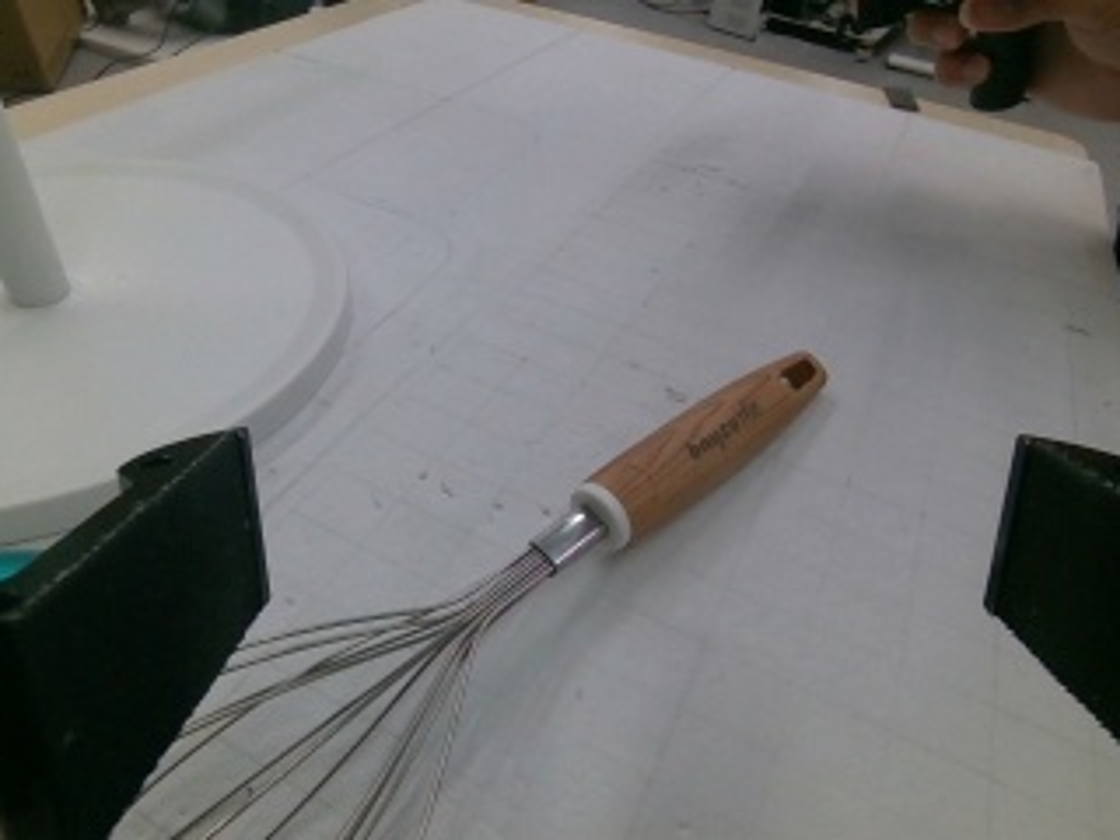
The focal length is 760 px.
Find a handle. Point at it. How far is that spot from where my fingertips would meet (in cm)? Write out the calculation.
Where the fingertips would meet: pixel (614, 470), depth ≈ 11.4 cm
Handle: pixel (666, 474), depth ≈ 21.2 cm
Ahead = object depth - fingertip depth = 21.2 - 11.4 = 9.8 cm
Right of the fingertips ≈ 2.3 cm
Down from the fingertips ≈ 0.8 cm
Total distance = √(ahead² + right² + down²) = √(9.8² + 2.3² + 0.8²) = 10.1 cm
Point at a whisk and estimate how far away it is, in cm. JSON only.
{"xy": [393, 726], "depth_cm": 17.5}
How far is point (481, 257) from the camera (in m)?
0.33
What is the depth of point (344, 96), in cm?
44.8
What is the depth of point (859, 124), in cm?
49.8
